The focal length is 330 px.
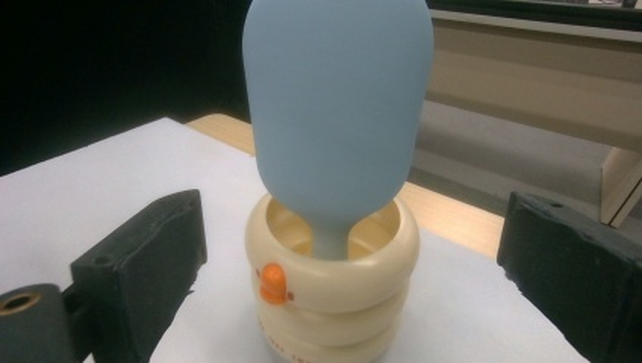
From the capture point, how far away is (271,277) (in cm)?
16.4

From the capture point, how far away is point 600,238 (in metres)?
0.07

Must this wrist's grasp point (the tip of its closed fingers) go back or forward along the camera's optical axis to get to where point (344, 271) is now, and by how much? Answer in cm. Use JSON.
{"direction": "forward", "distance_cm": 4.9}

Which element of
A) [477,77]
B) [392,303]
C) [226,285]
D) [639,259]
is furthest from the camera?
[477,77]

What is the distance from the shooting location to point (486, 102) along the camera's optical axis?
145.6 cm

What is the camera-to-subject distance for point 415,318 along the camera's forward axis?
249 millimetres

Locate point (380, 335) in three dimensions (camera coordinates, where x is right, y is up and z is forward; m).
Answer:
(0.037, -0.094, 0.201)

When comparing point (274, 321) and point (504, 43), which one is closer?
point (274, 321)

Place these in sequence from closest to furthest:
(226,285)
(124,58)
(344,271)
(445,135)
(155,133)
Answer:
(344,271) → (226,285) → (155,133) → (124,58) → (445,135)

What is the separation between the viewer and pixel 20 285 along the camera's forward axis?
0.874 ft

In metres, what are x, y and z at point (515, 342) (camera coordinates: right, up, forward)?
(0.140, -0.116, 0.235)

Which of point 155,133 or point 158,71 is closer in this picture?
point 155,133

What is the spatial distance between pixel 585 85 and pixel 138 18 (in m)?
1.65

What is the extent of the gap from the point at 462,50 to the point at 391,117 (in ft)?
4.93

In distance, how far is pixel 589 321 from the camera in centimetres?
6.6

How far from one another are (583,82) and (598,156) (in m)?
0.86

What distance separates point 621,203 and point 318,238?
1.63 meters

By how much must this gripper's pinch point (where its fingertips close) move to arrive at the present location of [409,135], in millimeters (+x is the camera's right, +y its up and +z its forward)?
(29, 26, 26)

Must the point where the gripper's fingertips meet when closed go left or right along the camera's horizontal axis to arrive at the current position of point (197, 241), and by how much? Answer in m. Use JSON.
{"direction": "left", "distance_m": 0.041}

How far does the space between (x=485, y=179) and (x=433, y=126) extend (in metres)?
0.57

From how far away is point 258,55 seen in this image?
0.409 ft

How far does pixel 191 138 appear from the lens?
481 mm

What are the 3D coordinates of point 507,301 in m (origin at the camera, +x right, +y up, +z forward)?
(0.151, -0.097, 0.263)

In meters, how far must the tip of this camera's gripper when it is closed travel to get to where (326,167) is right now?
0.03

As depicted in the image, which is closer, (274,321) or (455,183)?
(274,321)

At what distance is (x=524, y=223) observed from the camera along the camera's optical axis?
0.270 ft
